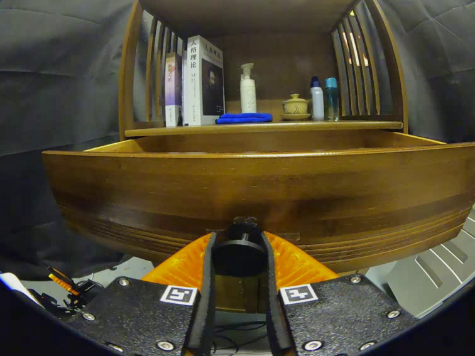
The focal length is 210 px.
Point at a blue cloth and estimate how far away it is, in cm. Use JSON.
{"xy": [227, 118], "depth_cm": 54.1}
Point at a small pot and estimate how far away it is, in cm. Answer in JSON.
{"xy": [294, 106], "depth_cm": 53.7}
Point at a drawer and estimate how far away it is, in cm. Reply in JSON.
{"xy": [364, 194], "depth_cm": 12.1}
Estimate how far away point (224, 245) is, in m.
0.106
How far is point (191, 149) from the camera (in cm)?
39.2
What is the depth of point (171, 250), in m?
0.154
